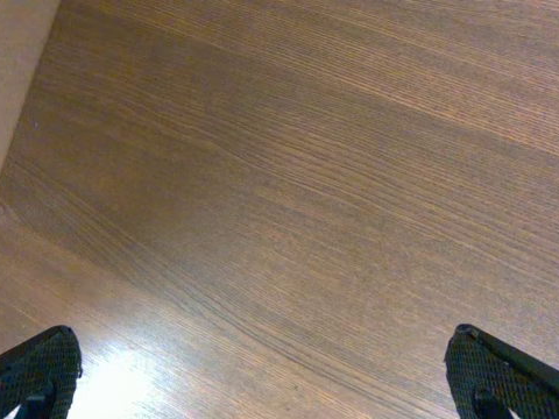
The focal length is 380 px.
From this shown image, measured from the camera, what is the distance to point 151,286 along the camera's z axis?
41.4 centimetres

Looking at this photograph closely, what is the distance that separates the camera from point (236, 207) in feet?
1.295

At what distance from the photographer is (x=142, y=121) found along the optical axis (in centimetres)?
42.6

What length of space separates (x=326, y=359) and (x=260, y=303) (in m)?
0.084

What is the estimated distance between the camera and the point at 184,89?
416mm

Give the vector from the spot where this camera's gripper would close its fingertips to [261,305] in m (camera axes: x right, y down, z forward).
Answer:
(-0.015, 0.064, 0.289)

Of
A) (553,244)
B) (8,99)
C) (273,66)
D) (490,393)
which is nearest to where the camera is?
(490,393)

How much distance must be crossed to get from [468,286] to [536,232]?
0.073m

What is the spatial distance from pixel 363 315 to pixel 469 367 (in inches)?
11.17

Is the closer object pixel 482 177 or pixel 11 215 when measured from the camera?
pixel 482 177

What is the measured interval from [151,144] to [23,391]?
37.8cm

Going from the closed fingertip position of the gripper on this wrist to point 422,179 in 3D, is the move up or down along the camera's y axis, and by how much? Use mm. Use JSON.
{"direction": "up", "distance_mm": 62}

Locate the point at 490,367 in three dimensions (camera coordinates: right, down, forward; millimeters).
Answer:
(44, 33, 79)

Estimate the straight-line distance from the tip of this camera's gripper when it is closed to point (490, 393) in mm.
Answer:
51

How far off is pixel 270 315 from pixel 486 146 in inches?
10.14

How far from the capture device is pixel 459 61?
352 mm

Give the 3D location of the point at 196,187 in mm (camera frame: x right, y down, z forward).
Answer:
(-90, -23, 407)

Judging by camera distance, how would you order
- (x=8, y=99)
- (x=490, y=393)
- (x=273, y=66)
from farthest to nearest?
(x=8, y=99)
(x=273, y=66)
(x=490, y=393)

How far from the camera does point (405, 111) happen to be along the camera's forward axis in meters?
0.360

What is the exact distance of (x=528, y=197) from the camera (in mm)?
334

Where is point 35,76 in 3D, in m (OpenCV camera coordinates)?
(-0.309, -0.169, 0.465)

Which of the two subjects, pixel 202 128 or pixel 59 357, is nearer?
pixel 59 357

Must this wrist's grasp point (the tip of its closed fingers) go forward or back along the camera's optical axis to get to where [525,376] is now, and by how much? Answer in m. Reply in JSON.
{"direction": "back", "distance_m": 0.026}

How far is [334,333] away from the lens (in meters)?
0.366

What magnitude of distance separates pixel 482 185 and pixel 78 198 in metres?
0.433

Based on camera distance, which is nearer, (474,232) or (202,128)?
(474,232)

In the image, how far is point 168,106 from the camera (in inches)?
16.51
